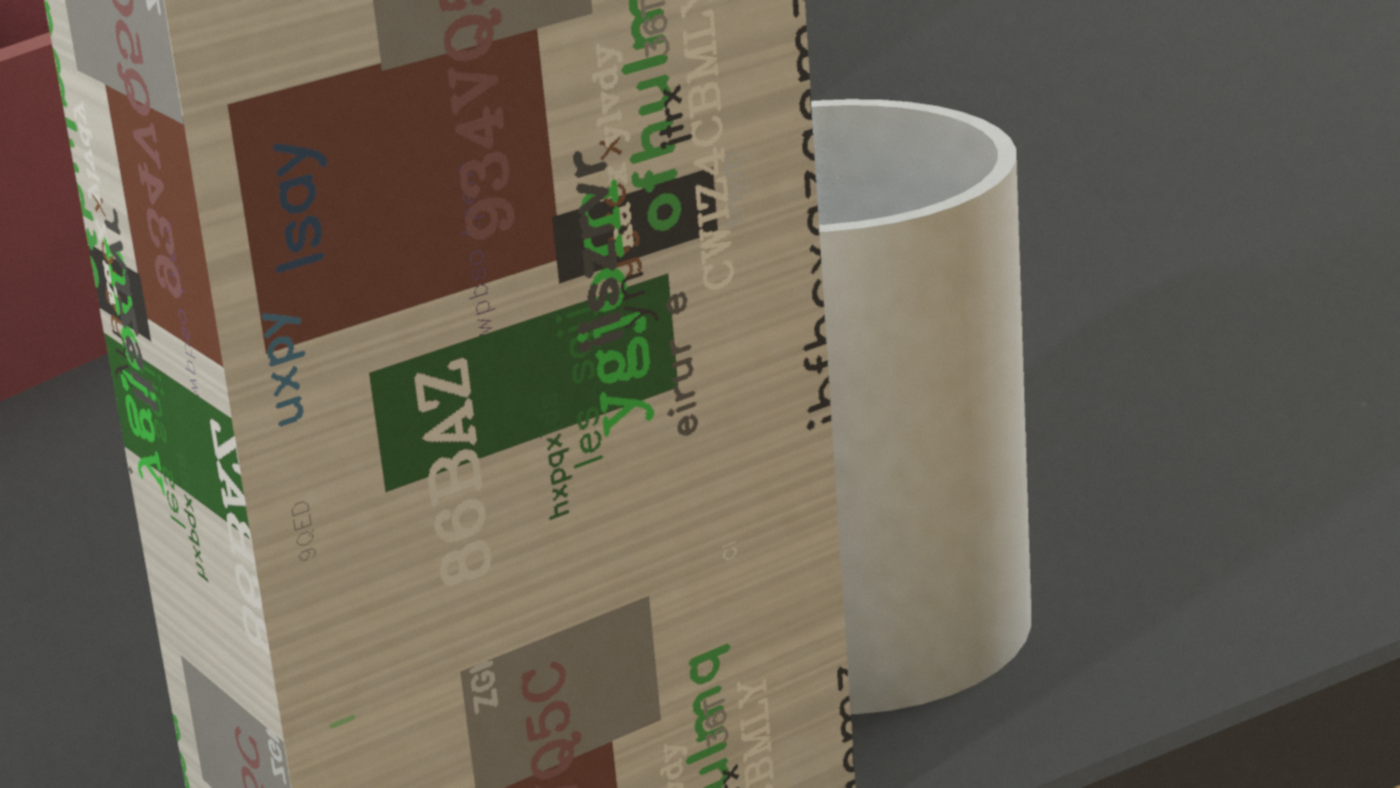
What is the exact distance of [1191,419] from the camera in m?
0.569

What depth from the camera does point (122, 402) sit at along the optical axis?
38.8 centimetres

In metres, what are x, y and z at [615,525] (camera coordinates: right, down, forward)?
(-0.012, 0.019, 0.398)

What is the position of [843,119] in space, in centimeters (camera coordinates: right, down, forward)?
(2.6, -4.9, 49.5)

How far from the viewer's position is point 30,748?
19.08 inches

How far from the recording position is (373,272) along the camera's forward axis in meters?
0.361

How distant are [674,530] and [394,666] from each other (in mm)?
48

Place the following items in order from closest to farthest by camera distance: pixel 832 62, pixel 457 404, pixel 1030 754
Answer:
pixel 457 404, pixel 1030 754, pixel 832 62

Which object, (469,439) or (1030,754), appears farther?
(1030,754)

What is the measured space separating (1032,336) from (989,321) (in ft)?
0.522

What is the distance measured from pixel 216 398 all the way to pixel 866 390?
0.127m

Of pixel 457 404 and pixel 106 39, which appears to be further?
pixel 457 404

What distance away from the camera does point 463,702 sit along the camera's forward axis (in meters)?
0.391

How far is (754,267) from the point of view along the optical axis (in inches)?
15.68

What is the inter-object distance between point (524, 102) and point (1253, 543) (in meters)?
0.208

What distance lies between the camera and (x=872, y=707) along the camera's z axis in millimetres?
473

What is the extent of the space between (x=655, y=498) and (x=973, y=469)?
3.23 inches

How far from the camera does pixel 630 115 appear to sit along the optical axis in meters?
0.378

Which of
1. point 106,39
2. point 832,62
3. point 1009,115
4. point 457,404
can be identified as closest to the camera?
point 106,39

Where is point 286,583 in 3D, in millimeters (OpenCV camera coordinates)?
(-55, 25, 368)

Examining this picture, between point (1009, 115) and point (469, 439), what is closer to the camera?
point (469, 439)

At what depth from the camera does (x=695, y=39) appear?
380 millimetres

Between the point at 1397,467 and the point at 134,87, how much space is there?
28.8cm
